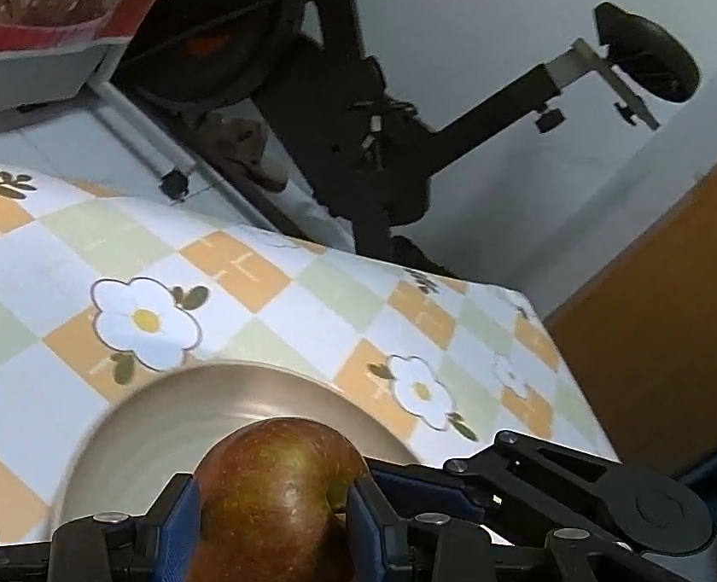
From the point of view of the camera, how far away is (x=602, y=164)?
129.3 centimetres

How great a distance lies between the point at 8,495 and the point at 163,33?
116.9cm

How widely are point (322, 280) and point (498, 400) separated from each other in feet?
0.507

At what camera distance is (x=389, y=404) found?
358mm

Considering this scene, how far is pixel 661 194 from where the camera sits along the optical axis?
127.5 centimetres

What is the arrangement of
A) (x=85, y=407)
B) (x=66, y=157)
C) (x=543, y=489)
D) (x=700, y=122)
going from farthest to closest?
1. (x=700, y=122)
2. (x=66, y=157)
3. (x=85, y=407)
4. (x=543, y=489)

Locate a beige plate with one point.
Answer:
(217, 395)

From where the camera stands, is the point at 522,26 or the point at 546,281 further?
the point at 546,281

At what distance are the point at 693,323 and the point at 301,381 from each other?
2.250ft

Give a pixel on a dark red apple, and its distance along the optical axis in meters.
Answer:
[275,522], 0.142 meters

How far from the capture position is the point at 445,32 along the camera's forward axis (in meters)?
1.282

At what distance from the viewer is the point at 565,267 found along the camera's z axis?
4.591ft

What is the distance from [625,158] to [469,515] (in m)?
1.257

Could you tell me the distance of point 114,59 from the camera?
1.114 metres

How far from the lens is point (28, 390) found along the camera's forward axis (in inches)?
8.57

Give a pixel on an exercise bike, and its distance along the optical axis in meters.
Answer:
(370, 104), 1.003 meters

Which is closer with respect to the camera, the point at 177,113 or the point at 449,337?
the point at 449,337

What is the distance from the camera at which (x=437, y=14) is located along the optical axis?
1.272 m

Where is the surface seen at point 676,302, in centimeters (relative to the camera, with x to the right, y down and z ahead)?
(42.5, 0.8, 77.6)

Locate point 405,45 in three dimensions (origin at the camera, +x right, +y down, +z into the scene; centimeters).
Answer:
(11.3, -53.2, 131.7)
